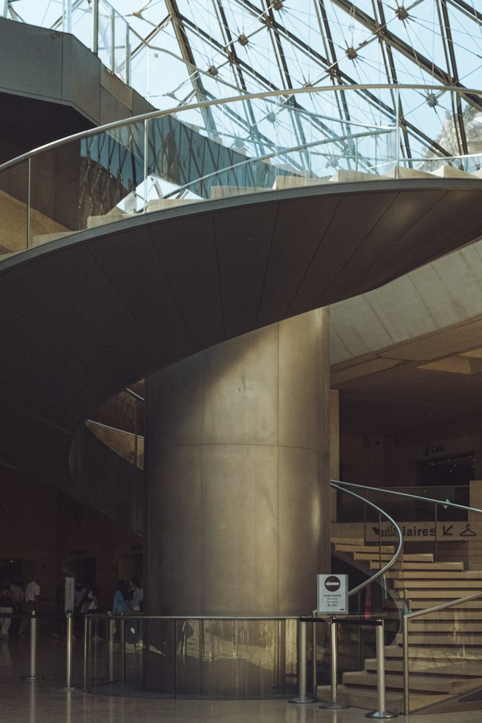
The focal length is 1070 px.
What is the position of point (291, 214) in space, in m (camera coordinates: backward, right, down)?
(-10.59, 0.50, -1.44)

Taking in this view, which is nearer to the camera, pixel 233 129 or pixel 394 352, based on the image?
pixel 233 129

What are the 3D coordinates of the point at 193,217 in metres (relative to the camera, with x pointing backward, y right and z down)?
(-10.47, -0.46, -1.39)

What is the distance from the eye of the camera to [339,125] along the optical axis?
11.5 m

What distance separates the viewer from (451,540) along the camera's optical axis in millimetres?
21353

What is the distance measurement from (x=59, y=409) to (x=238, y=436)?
2.26 metres

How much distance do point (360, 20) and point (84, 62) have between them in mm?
12646

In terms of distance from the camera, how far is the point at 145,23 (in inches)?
1465

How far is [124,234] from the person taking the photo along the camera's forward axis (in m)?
10.6

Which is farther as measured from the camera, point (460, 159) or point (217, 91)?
point (217, 91)

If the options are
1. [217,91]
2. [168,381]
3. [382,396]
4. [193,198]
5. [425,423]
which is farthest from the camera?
[425,423]

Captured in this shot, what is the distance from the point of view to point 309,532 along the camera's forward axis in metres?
13.4

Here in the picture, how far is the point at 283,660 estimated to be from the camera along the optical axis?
40.8ft

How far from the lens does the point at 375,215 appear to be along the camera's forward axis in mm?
10911

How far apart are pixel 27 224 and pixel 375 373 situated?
62.9 feet

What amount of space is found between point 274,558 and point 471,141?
5420mm

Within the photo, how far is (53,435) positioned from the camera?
14.1 meters

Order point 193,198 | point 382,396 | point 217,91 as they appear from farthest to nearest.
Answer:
1. point 382,396
2. point 217,91
3. point 193,198

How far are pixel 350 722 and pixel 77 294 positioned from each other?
514 cm

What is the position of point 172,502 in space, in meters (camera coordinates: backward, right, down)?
(-13.14, -0.84, 1.74)

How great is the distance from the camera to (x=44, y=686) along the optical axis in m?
14.0

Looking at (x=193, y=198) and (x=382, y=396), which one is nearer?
(x=193, y=198)

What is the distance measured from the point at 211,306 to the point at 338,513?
11796 mm
